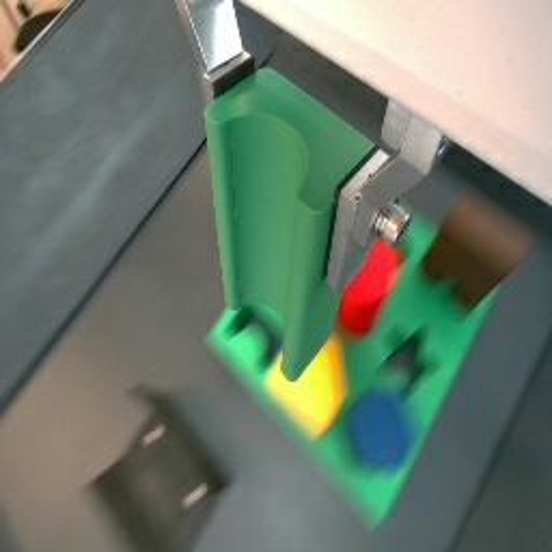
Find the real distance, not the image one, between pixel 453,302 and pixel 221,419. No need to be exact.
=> roughly 29 cm
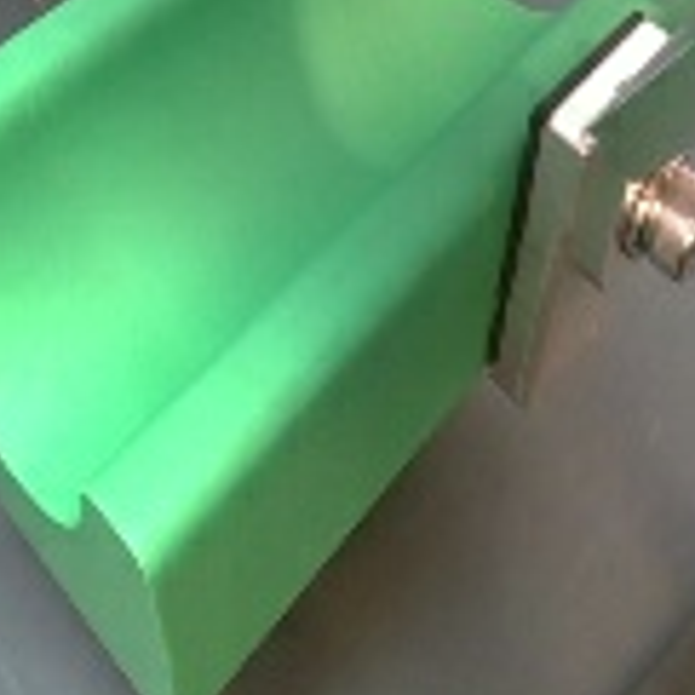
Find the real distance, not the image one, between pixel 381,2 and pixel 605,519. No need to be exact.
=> roughly 8 cm
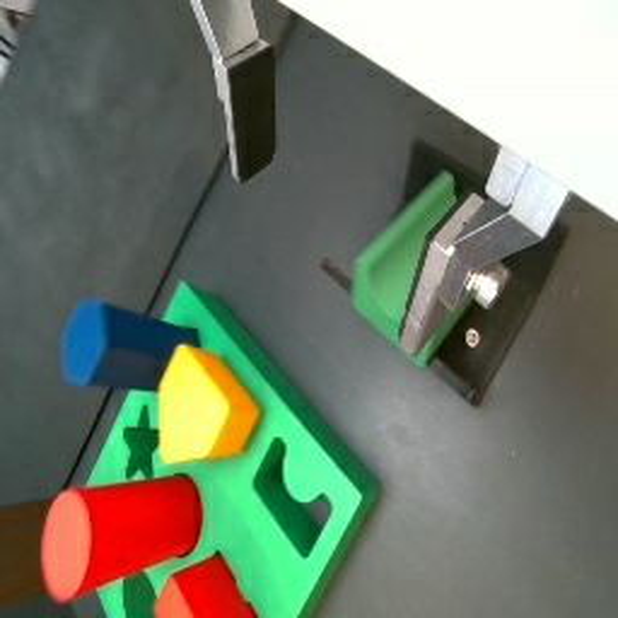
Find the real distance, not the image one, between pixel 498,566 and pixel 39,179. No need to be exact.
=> roughly 50 cm
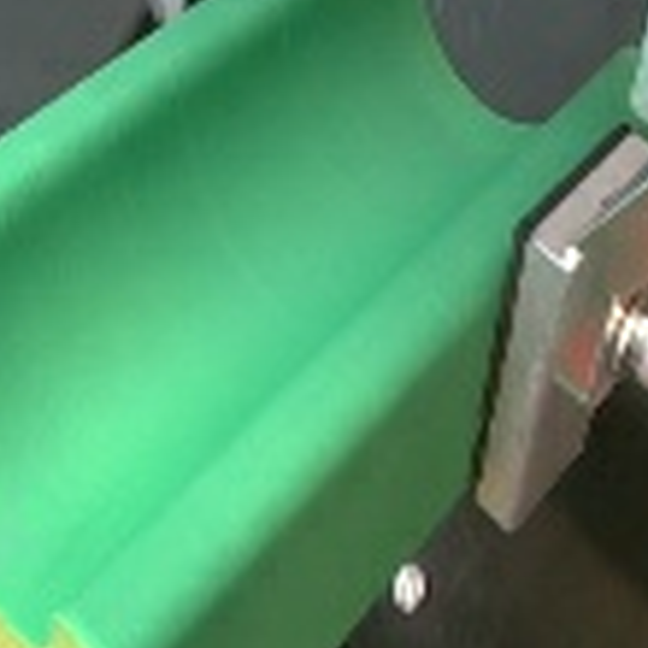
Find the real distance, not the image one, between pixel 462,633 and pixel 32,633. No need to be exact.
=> roughly 21 cm
